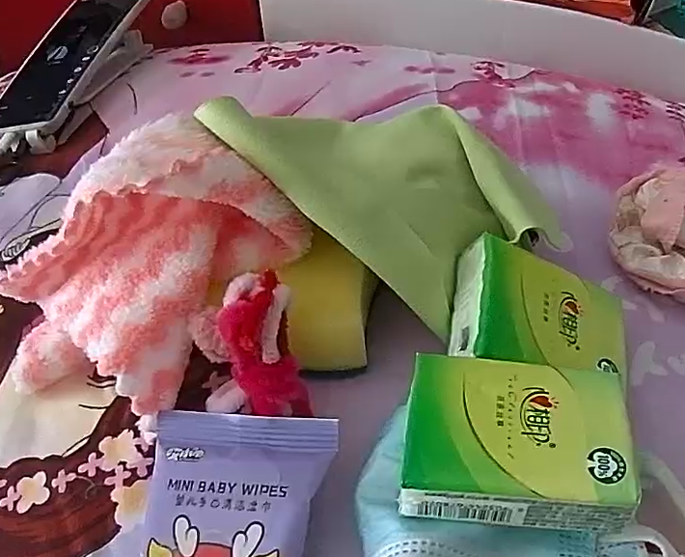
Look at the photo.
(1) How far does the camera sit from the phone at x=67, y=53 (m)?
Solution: 0.386 metres
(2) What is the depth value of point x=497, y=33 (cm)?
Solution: 41.2 centimetres
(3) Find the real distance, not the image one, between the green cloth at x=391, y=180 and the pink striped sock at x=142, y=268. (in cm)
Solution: 9.3 centimetres
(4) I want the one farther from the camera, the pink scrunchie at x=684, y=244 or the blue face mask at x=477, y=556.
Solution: the pink scrunchie
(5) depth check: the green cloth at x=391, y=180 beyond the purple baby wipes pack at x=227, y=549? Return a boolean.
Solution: true
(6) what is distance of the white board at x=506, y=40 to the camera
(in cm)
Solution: 41.2 centimetres
